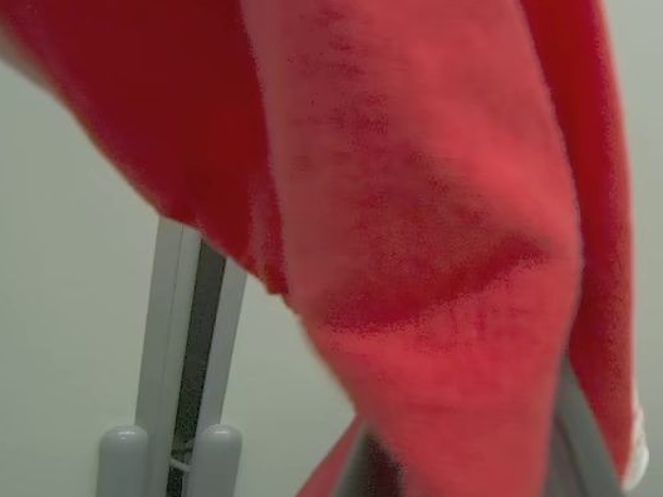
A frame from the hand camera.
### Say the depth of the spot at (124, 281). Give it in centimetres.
Seen from the camera, the spot at (124, 281) lies at a depth of 54.2 cm.

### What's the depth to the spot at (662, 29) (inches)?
The spot at (662, 29) lies at roughly 19.7 in from the camera.

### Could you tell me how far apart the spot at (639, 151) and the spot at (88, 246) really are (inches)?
The spot at (639, 151) and the spot at (88, 246) are 19.0 in apart.

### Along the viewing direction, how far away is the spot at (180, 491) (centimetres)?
From the lens, the spot at (180, 491) is about 62.8 cm away.

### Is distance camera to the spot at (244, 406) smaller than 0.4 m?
No.

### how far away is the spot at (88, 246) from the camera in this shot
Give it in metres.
Measured from the camera, the spot at (88, 246) is 0.527 m away.

